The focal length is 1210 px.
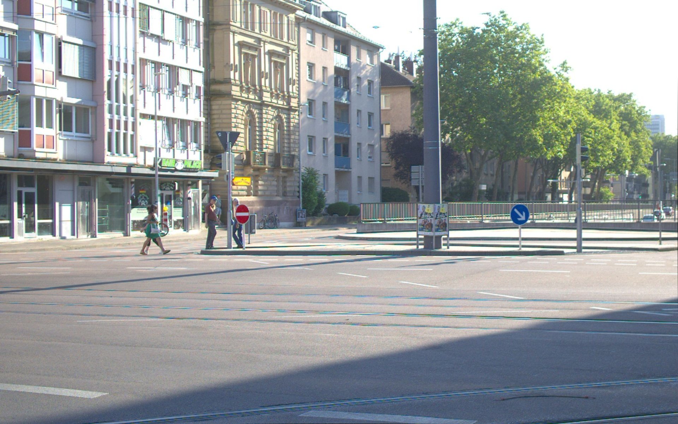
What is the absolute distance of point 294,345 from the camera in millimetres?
12635

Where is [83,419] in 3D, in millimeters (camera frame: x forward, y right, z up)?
(8524, -1783, -1482)

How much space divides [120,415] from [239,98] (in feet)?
226

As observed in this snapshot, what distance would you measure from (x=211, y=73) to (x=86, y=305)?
54395mm

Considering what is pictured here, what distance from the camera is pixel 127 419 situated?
847 centimetres

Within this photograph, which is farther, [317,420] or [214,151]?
[214,151]

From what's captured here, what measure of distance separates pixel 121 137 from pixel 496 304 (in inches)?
1912

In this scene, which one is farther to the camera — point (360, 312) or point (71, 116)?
point (71, 116)

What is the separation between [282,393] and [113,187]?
5504 centimetres

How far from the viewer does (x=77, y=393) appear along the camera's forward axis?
9.58 m

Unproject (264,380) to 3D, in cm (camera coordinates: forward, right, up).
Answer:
(1029, -62, -145)

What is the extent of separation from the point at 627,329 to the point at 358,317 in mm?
3707

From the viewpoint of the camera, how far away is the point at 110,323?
15192 mm

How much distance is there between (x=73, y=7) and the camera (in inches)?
2319

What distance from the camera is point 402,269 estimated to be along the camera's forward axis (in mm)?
26837

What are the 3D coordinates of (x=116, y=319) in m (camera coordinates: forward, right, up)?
(16.08, -2.92, -1.47)

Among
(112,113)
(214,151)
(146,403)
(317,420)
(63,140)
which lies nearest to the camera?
(317,420)

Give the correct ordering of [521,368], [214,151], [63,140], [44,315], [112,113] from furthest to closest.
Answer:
[214,151] > [112,113] > [63,140] > [44,315] > [521,368]

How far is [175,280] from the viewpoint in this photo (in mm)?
23783

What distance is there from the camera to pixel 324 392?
9.74 m

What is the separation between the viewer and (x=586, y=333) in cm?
1426

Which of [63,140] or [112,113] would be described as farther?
[112,113]

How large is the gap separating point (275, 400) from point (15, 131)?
47509mm
